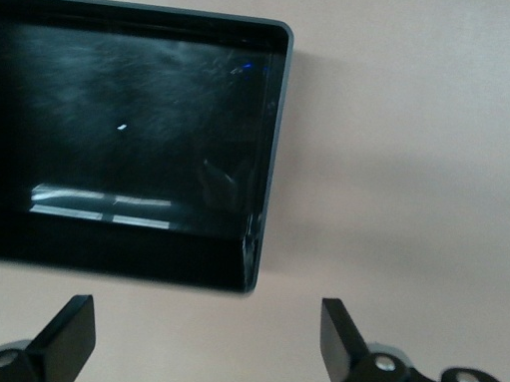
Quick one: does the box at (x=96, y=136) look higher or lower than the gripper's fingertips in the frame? higher
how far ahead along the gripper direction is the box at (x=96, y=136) 27.1 centimetres
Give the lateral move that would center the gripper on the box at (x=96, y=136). 14.1 centimetres left
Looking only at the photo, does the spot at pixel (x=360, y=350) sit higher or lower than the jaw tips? lower
